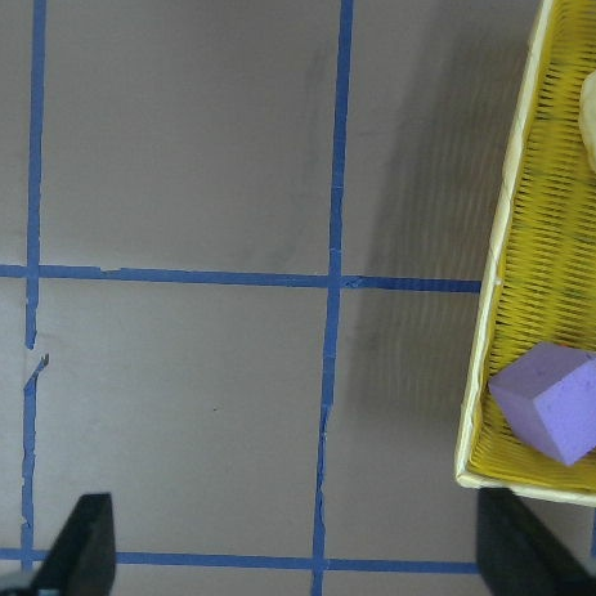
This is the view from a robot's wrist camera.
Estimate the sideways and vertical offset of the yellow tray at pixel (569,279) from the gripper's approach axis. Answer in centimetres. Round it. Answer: 25 cm to the right; 3 cm up
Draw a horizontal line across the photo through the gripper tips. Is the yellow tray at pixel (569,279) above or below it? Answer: above
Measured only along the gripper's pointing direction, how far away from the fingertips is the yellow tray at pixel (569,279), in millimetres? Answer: 329 mm
